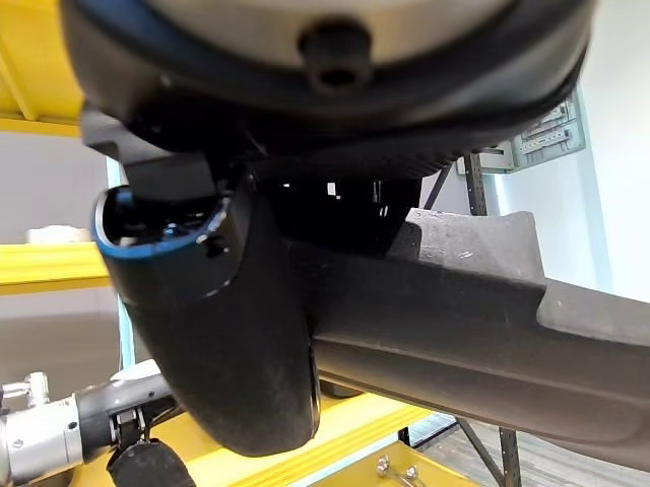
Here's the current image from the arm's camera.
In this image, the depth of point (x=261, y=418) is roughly 7.3 cm.
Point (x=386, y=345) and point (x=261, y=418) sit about 3.6 cm from each other.
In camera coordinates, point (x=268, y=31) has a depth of 4.2 cm.
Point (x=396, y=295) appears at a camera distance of 7.8 cm.
